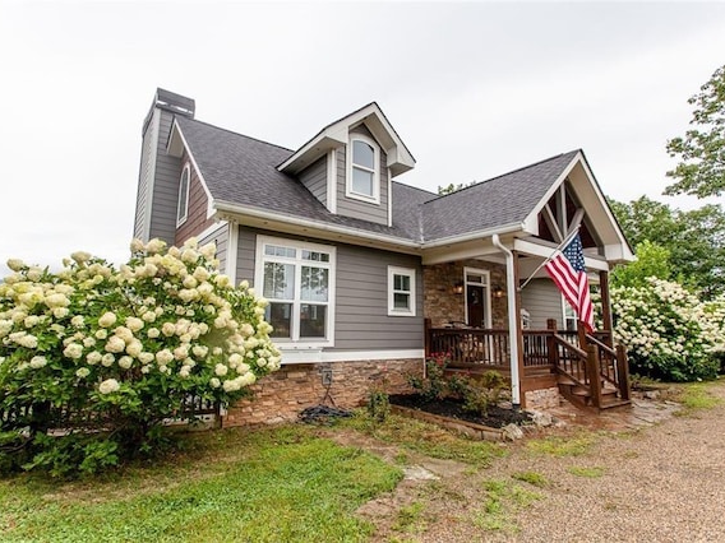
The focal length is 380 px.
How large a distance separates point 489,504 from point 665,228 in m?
26.7

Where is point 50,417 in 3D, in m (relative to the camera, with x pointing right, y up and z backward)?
(-3.46, -1.62, -4.06)

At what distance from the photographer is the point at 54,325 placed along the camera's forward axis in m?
3.58

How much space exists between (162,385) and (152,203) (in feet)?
22.0

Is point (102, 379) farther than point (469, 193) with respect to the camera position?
No

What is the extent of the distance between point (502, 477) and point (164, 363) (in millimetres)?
3794

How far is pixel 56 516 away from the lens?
302 centimetres

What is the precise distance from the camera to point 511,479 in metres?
4.11

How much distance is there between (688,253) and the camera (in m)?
22.9

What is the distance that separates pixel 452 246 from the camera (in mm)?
8189

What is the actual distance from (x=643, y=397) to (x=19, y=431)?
1167 cm

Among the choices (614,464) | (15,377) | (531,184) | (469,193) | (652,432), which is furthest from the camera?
(469,193)

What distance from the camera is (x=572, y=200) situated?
9346 millimetres

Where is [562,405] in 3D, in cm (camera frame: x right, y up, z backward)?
(407, -274, -783)

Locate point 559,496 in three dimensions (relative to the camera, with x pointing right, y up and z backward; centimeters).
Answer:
(191, -218, -372)

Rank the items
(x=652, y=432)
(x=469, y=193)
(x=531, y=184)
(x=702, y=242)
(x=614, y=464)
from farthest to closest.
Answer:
(x=702, y=242), (x=469, y=193), (x=531, y=184), (x=652, y=432), (x=614, y=464)

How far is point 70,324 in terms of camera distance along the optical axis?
147 inches

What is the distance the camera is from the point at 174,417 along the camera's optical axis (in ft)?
14.4

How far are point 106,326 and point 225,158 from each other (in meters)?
5.42

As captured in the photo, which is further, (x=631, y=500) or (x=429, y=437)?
(x=429, y=437)

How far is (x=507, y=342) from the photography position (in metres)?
7.88

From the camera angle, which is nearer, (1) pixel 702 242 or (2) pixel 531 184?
(2) pixel 531 184

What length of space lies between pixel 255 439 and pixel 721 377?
1495 centimetres
